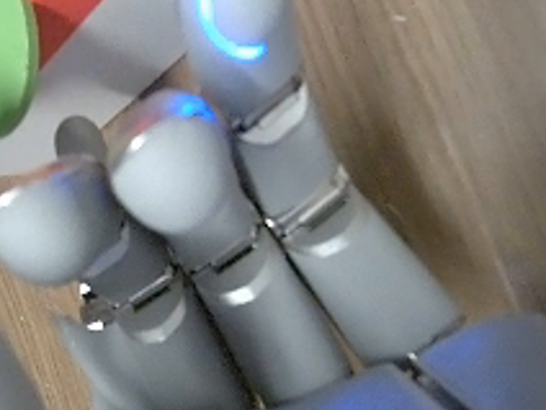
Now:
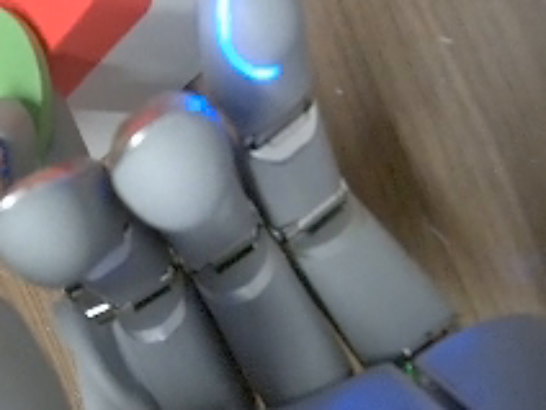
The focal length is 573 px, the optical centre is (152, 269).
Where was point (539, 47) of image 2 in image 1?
[485, 23]
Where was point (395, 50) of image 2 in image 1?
[352, 29]
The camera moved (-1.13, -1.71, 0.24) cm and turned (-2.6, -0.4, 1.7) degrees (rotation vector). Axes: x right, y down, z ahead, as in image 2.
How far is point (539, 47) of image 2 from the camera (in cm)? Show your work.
Same point in image 1: (485, 23)
Lens distortion: small, but non-square pixels can throw off triangulation
Depth ~ 14.4 cm
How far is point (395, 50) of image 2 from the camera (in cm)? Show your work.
Same point in image 1: (352, 29)
Lens distortion: small, but non-square pixels can throw off triangulation
Depth ~ 16.5 cm
